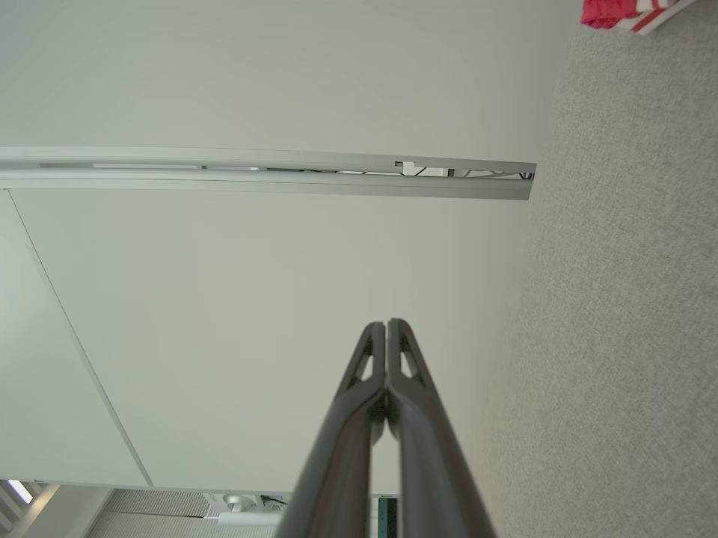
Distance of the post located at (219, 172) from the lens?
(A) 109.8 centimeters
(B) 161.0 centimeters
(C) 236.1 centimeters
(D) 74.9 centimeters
(D) 74.9 centimeters
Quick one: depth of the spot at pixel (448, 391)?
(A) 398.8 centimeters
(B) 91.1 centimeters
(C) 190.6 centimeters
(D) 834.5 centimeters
(B) 91.1 centimeters
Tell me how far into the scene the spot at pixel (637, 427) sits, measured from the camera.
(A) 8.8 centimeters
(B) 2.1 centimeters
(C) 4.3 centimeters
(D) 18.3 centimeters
(D) 18.3 centimeters
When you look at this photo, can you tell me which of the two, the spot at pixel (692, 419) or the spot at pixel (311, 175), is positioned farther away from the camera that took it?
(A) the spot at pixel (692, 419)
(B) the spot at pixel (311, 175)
(B) the spot at pixel (311, 175)
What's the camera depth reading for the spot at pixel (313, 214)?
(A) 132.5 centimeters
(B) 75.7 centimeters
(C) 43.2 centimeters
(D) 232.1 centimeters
(B) 75.7 centimeters
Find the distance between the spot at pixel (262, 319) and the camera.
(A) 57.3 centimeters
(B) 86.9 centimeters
(B) 86.9 centimeters
